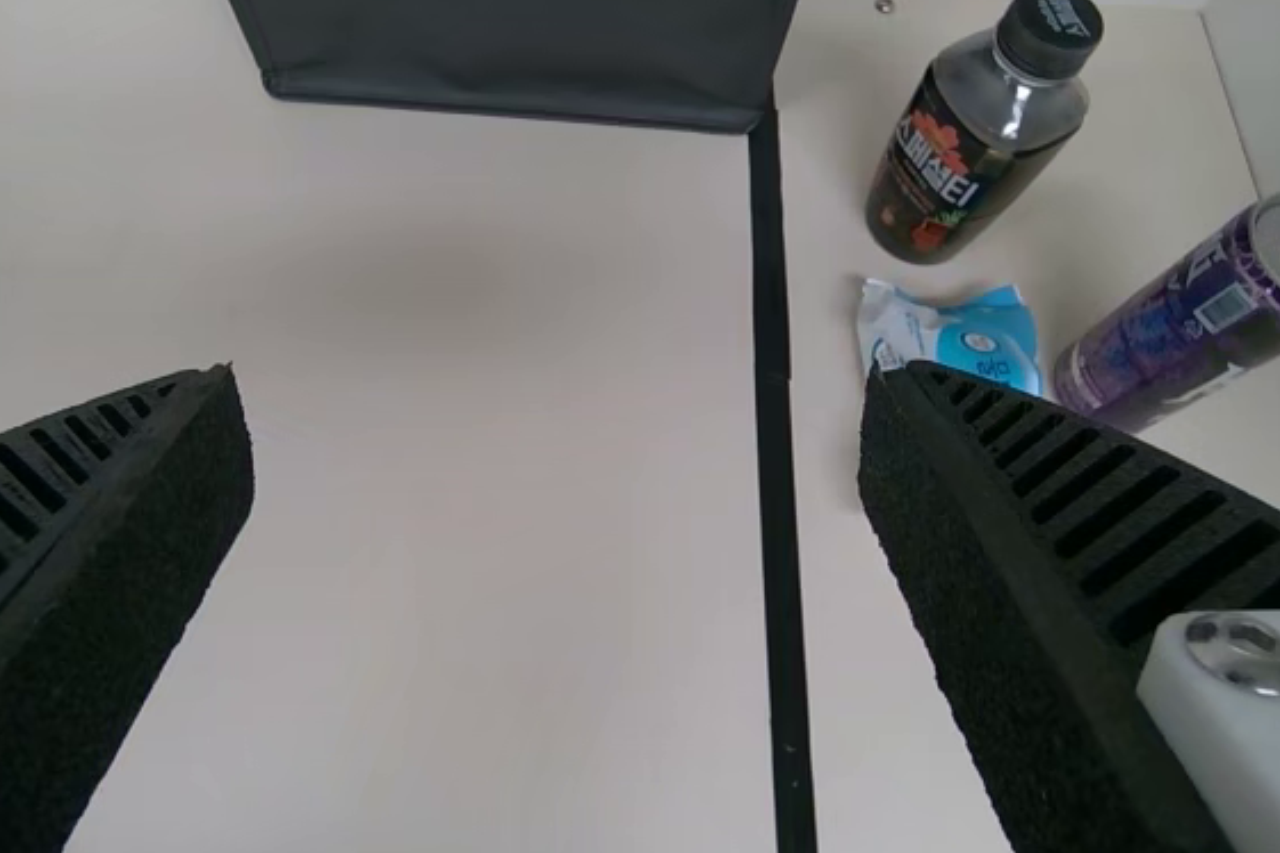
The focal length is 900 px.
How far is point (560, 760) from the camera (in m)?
0.39
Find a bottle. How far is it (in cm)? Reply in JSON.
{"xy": [977, 128], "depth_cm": 40.9}
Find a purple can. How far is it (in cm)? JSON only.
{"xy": [1208, 313], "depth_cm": 37.6}
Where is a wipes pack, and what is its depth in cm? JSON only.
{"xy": [950, 336], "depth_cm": 43.0}
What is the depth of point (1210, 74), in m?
0.59
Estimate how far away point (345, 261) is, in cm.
48.6
